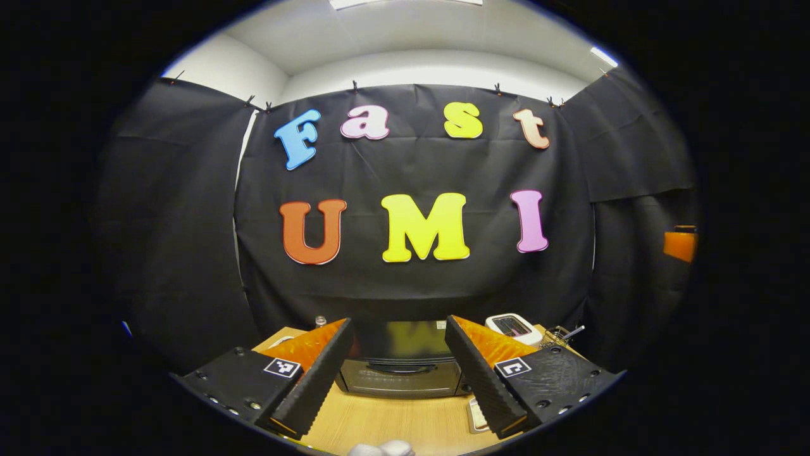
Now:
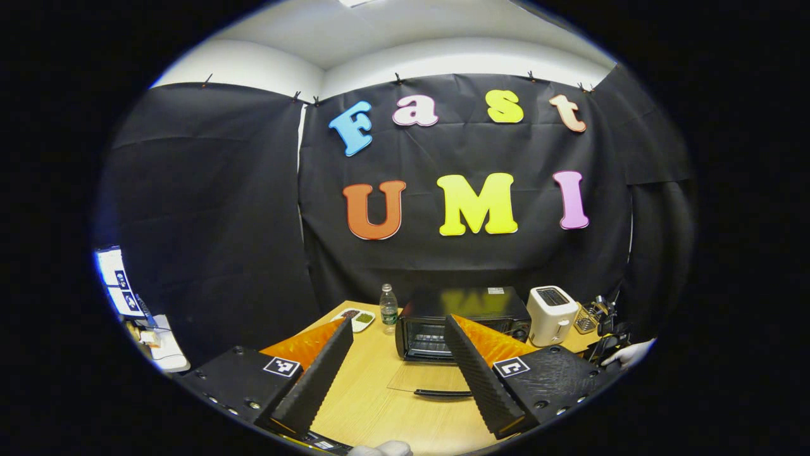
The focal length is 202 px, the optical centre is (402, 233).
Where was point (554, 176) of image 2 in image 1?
[512, 196]
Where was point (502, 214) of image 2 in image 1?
[452, 238]
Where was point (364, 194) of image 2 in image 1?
[301, 213]
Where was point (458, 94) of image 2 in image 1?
[415, 105]
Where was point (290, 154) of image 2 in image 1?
[231, 164]
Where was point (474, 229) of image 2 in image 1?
[421, 255]
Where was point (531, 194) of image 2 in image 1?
[485, 216]
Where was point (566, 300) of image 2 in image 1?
[526, 328]
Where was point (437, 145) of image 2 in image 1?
[385, 161]
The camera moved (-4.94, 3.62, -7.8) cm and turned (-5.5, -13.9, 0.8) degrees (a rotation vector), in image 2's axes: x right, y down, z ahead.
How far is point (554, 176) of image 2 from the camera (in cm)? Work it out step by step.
Same point in image 1: (512, 196)
Lens distortion: too large to triangulate
Depth by eye ~ 65.5 cm
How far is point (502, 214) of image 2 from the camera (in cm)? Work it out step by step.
Same point in image 1: (452, 238)
Lens distortion: too large to triangulate
Depth by eye ~ 74.9 cm
